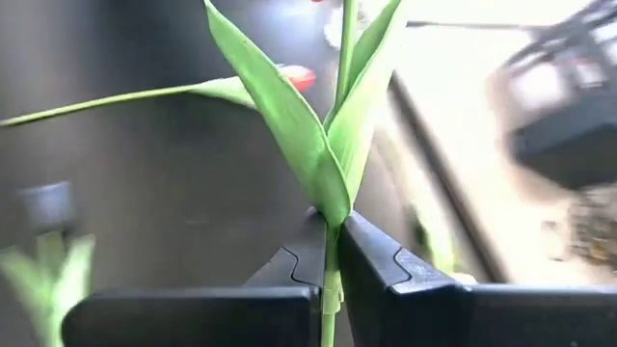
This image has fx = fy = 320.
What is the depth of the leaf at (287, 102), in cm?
9.9
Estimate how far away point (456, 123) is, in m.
2.020
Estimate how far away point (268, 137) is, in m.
0.411
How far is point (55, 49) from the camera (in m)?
0.337
